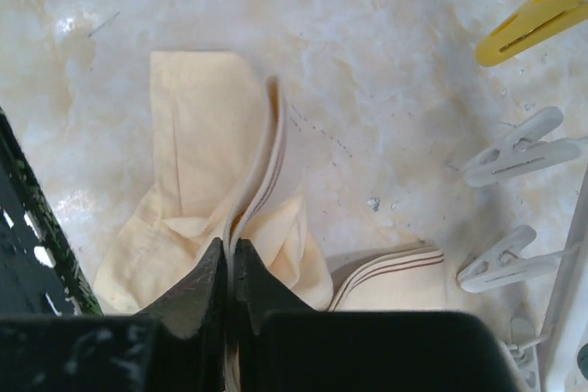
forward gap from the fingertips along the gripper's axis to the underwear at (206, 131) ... 72 millimetres
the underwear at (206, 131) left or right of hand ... left
